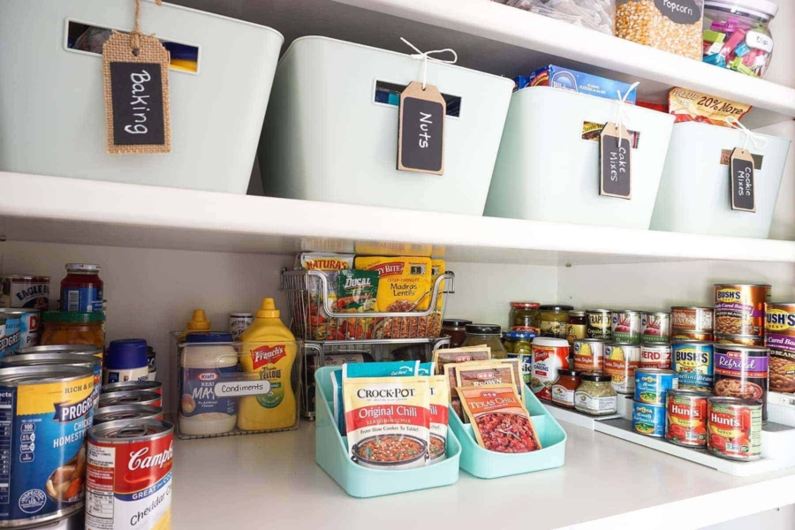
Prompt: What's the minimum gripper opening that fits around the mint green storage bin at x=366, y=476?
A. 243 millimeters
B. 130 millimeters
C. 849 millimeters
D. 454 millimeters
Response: B

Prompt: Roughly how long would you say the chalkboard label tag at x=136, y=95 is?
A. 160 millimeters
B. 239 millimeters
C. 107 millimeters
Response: C

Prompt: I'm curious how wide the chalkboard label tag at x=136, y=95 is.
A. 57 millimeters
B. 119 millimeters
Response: A

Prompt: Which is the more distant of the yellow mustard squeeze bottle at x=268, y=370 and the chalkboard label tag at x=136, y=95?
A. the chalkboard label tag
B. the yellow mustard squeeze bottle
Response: B

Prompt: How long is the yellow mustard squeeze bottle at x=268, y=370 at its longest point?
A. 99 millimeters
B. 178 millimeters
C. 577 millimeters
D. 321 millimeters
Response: B

